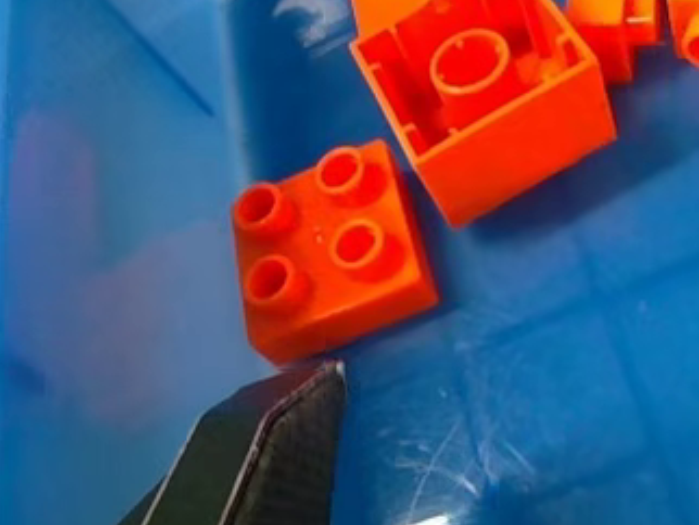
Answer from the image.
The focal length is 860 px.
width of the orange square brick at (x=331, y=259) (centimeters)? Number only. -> 2.9
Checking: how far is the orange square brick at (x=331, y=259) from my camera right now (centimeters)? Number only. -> 13.9
